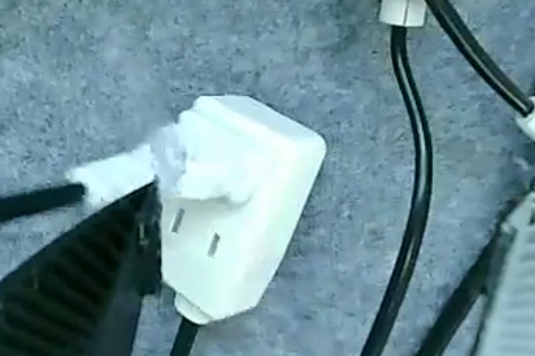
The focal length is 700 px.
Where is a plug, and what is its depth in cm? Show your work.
Position in the image: (225, 240)
Opposite edges: (180, 311), (265, 105)
Size in the image = sqrt((265 - 180)^2 + (311 - 105)^2) = 223 px
Real size: about 5.5 cm
Depth = focal length * real size / size in the image = 700 * 5.5 / 223 = 17.3 cm
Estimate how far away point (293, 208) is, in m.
0.159
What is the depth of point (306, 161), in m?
0.155
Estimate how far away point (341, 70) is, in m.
0.171
